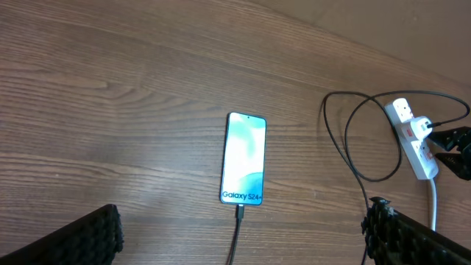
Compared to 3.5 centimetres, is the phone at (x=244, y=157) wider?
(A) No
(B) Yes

(B)

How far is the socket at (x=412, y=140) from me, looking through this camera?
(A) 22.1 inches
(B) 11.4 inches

(A)

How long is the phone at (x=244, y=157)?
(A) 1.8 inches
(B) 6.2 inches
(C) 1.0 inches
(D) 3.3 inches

(B)

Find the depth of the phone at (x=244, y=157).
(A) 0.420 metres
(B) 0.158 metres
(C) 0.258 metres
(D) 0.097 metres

(A)

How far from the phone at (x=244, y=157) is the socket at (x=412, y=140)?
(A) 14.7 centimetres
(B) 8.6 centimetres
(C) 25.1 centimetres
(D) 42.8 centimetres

(D)

